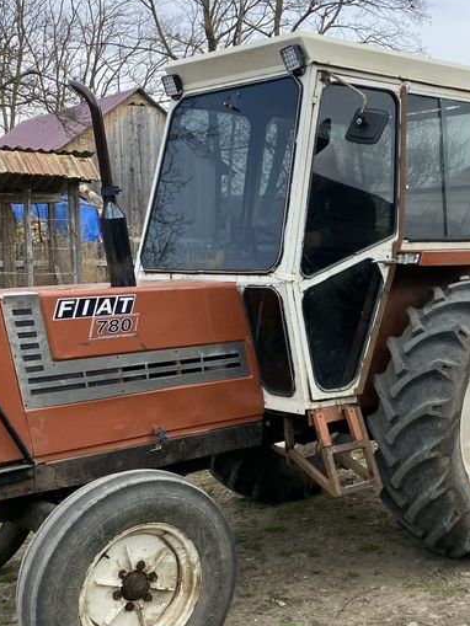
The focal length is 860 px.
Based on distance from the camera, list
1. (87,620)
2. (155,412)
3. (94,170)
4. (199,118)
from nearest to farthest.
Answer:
(87,620)
(155,412)
(199,118)
(94,170)

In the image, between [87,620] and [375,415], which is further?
[375,415]

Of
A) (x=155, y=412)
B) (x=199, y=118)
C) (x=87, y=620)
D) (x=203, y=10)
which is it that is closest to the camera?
(x=87, y=620)

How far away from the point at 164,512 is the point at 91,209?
21966mm

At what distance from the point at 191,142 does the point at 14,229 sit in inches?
474

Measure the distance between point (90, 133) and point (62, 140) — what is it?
76.9 inches

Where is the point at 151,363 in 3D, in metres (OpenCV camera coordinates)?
(-0.37, 0.23, 3.85)

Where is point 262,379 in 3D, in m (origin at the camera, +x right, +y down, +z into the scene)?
(0.14, 0.33, 4.20)

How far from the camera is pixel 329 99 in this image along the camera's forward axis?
158 inches

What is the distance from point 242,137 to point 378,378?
1371 mm

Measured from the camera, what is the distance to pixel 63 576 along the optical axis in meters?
3.12

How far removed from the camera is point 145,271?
4.63 meters

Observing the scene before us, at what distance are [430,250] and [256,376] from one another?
115cm

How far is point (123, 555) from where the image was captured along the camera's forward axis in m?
3.33

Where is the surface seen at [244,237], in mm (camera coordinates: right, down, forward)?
(48, -363, 4211)

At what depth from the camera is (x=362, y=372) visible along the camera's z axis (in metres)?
4.26

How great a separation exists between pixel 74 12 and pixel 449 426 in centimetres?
2637

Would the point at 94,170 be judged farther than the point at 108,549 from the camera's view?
Yes

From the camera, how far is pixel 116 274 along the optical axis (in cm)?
406

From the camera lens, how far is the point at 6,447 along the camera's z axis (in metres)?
3.48

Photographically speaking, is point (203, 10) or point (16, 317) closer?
point (16, 317)

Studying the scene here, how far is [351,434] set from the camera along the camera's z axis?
4.29m

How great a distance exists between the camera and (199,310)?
4002 millimetres
